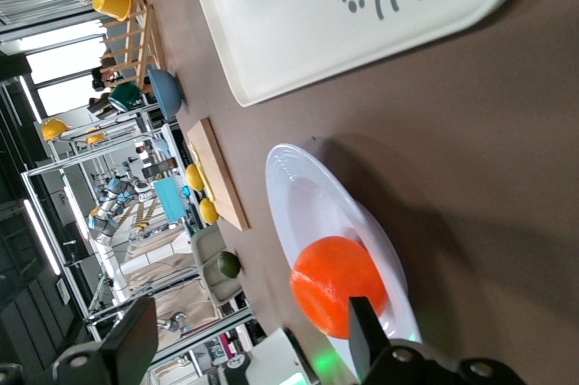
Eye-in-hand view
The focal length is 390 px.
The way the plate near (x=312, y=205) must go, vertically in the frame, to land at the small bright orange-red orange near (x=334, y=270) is down.
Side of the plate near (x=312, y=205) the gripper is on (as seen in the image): left
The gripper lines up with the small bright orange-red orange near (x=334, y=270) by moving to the right.
